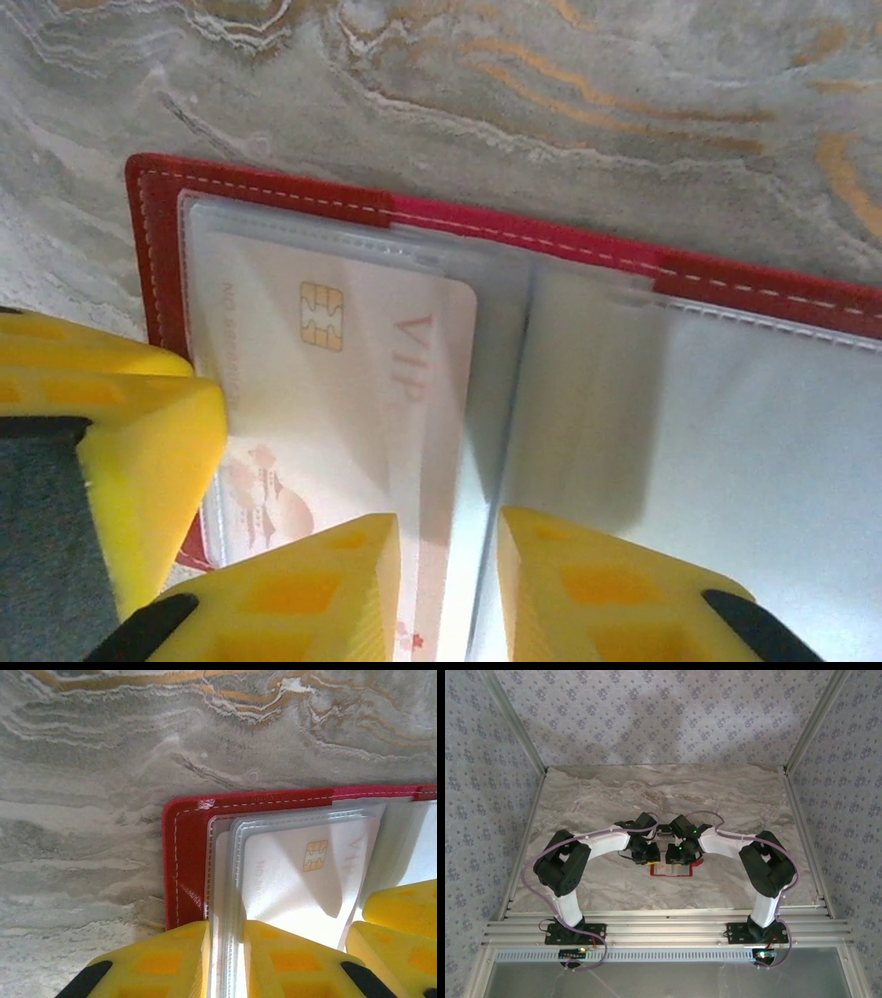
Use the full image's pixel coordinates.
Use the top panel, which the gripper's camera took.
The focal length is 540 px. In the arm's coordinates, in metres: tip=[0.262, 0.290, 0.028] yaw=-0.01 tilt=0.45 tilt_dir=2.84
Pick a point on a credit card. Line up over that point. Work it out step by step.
Credit card: pixel (331, 373)
Spot straight below the gripper: (459, 519)
Error right in the image ≈ -0.024 m
Error up in the image ≈ 0.026 m
Image right, in the arm's axes = (cos(yaw), sin(yaw)) = (cos(-0.01), sin(-0.01)) = (1.000, -0.010)
Image up, in the arm's axes = (-sin(yaw), cos(yaw)) = (0.010, 1.000)
Move = error right × image right + error up × image up = -0.024 × (1.000, -0.010) + 0.026 × (0.010, 1.000) = (-0.024, 0.026) m
Goal = tip + move = (0.262, 0.290) + (-0.024, 0.026) = (0.238, 0.316) m
Distance to move = √((-0.024)² + 0.026²) = 0.035 m
Lined up already (within 0.02 m)? 0.035 ≥ 0.02, so no
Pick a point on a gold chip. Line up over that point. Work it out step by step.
Gold chip: pixel (320, 316)
Spot straight below the gripper: (459, 519)
Error right in the image ≈ -0.025 m
Error up in the image ≈ 0.036 m
Image right, in the arm's axes = (cos(yaw), sin(yaw)) = (cos(-0.01), sin(-0.01)) = (1.000, -0.010)
Image up, in the arm's axes = (-sin(yaw), cos(yaw)) = (0.010, 1.000)
Move = error right × image right + error up × image up = -0.025 × (1.000, -0.010) + 0.036 × (0.010, 1.000) = (-0.025, 0.036) m
Goal = tip + move = (0.262, 0.290) + (-0.025, 0.036) = (0.237, 0.326) m
Distance to move = √((-0.025)² + 0.036²) = 0.044 m
Lined up already (within 0.02 m)? 0.044 ≥ 0.02, so no
